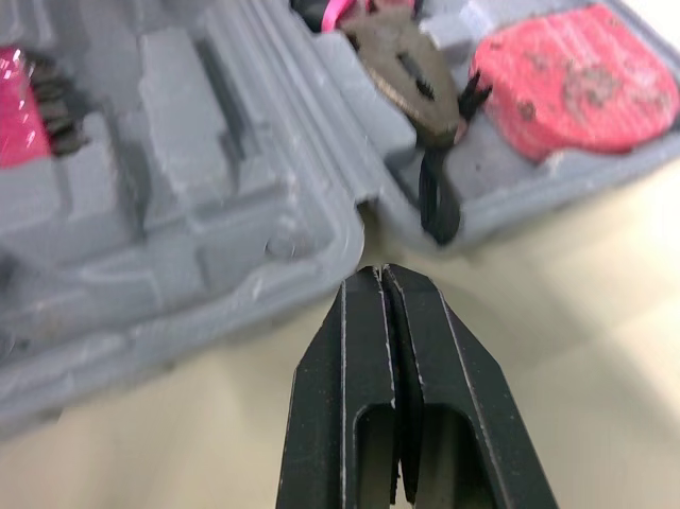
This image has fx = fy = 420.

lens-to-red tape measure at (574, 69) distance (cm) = 12
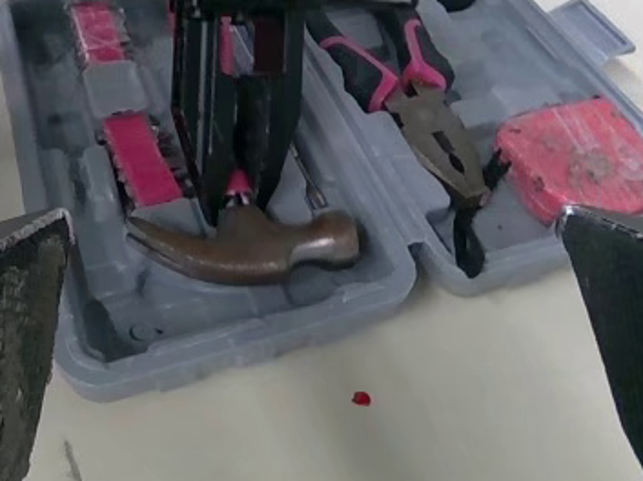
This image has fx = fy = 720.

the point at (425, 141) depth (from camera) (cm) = 27
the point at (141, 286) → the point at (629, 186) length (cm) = 18
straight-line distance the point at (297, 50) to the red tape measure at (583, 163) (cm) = 11
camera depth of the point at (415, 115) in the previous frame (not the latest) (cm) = 12
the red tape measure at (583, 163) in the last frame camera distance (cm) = 27
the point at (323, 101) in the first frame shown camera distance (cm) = 11
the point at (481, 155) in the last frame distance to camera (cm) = 28
